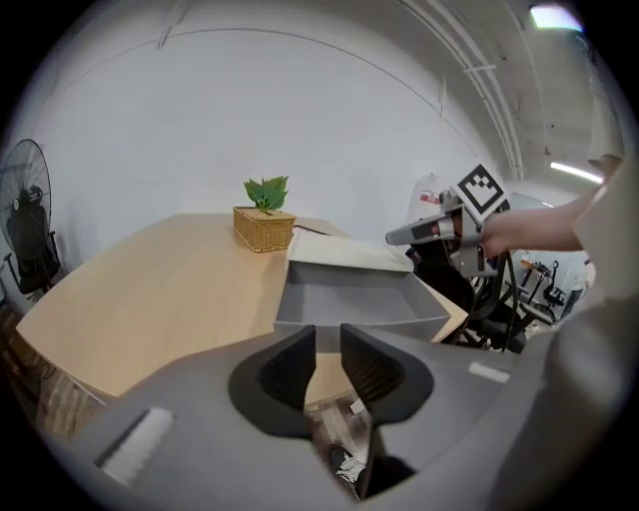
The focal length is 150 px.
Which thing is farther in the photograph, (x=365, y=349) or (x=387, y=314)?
(x=387, y=314)

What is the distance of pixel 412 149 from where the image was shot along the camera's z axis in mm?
1107

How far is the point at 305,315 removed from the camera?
0.718 ft

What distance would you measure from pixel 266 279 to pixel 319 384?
0.213 metres

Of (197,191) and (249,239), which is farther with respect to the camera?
(197,191)

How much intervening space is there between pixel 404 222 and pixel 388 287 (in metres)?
1.374

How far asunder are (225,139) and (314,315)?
3.484 ft

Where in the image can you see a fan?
(27, 234)

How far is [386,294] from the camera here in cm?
27.8

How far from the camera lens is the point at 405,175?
1189 millimetres

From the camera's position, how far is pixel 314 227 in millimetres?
789

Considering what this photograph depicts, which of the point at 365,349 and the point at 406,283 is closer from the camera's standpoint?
the point at 365,349

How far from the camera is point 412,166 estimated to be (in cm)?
117.6

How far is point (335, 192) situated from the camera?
3.429 feet

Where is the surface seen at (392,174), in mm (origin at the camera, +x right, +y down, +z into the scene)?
(622, -700, 1140)

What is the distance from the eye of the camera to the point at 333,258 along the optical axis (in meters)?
0.262

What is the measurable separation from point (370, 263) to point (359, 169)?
1034 mm

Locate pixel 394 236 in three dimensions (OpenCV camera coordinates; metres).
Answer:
(0.119, -0.030, 0.227)
